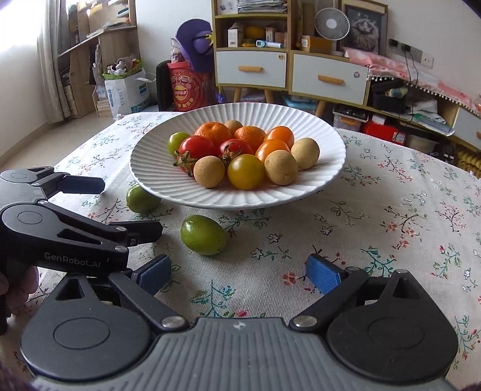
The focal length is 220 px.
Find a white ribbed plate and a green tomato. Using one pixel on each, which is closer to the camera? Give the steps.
White ribbed plate: at (152, 168), depth ~ 18.9 cm
Green tomato: at (201, 234), depth ~ 14.8 cm
Depths: 14.8 < 18.9
Answer: green tomato
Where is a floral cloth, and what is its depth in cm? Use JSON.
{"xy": [398, 208], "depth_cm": 18.9}
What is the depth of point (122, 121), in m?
0.396
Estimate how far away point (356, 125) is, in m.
0.973
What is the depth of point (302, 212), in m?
0.187
